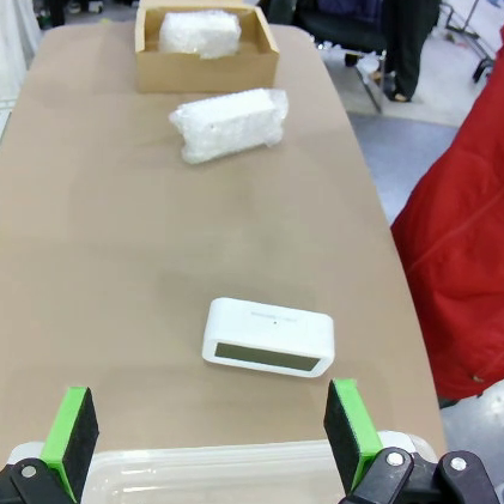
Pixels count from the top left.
Query: Tell me how far it is between the bare white clock at (269, 335) and the box at (204, 59).
Result: 19.2 inches
Query: Is it the bare white clock or the box that's farther from the camera?
Result: the box
Query: How far does the bare white clock extend at its longest?
Result: 5.3 inches
